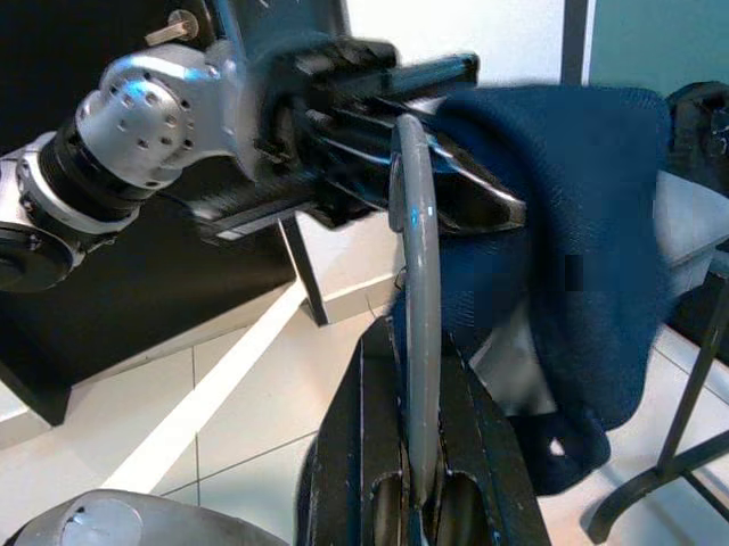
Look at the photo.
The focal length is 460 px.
Prompt: What distance separates the spot at (694,454) from the camera?
Response: 0.858 m

Prompt: Guess how far the spot at (125,199) is from the lens.
Response: 0.286 m

Prompt: Compute the depth of the spot at (344,460) in camera coordinates.
Response: 0.067 m

Prompt: Identify whichever of the spot at (411,428) and the spot at (565,193) lies farther from the camera.
Response: the spot at (565,193)

Prompt: For this image, determine the depth of the spot at (484,411).
Response: 0.075 m

Prompt: How far would I have to move to get from the spot at (344,460) to the spot at (409,464) in a straight line?
Response: 0.010 m

